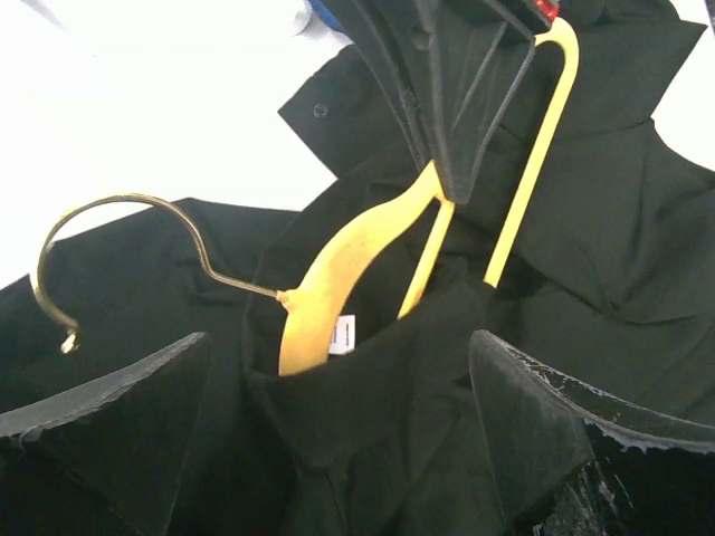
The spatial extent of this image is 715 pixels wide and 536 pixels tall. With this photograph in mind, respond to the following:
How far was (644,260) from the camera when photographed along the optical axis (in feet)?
0.943

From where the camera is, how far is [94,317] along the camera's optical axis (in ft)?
1.063

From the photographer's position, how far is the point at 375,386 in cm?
19.2

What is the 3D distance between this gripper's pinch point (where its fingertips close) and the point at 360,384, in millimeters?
47

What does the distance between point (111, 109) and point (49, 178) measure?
87 mm

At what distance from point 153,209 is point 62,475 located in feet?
1.059

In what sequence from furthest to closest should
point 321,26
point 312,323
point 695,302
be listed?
point 321,26
point 695,302
point 312,323

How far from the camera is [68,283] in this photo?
0.324m

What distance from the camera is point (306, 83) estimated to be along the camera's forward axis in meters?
0.371

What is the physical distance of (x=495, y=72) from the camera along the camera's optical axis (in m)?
0.203

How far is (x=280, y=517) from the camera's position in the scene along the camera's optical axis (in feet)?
0.905

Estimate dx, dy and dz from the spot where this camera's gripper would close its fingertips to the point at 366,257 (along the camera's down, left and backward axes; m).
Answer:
(-0.031, -0.010, -0.040)

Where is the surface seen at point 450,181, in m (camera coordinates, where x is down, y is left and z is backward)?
(-0.043, -0.042, -0.207)

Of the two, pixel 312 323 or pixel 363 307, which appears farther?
pixel 363 307

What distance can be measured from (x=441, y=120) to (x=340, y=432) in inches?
5.63

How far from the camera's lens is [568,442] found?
8.1 centimetres

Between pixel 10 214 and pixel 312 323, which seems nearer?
pixel 312 323

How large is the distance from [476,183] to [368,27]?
13.8 centimetres

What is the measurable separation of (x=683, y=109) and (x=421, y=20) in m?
0.288

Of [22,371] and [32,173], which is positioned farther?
[32,173]

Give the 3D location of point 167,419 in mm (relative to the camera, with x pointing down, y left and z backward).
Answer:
(39, 52, -114)

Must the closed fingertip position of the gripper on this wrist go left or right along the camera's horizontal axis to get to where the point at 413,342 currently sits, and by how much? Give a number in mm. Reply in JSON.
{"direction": "right", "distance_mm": 32}

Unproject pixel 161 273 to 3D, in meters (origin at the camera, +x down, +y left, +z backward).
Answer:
(0.001, 0.168, -0.360)

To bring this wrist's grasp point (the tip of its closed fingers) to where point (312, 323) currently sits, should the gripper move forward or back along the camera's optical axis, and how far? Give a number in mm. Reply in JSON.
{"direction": "forward", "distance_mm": 30}

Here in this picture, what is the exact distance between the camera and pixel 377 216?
18.8 centimetres

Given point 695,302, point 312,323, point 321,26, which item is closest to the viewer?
point 312,323
